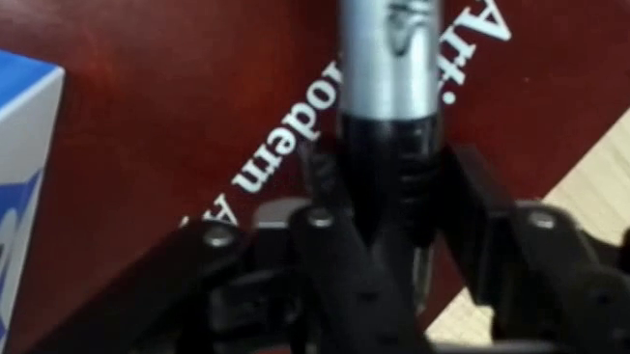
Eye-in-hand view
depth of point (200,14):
0.16 m
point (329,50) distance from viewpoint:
0.16 m
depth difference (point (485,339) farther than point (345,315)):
0.14 m
